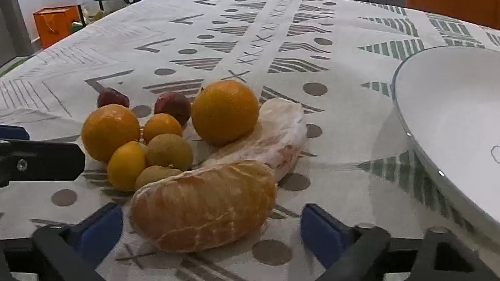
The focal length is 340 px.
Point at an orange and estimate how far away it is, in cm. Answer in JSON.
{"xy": [224, 110], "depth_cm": 19.5}
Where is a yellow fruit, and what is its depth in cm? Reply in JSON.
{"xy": [126, 164], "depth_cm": 18.2}
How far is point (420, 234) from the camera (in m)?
0.136
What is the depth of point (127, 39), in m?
0.383
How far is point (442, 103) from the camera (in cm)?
19.7
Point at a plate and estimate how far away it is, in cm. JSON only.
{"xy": [482, 116], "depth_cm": 19.0}
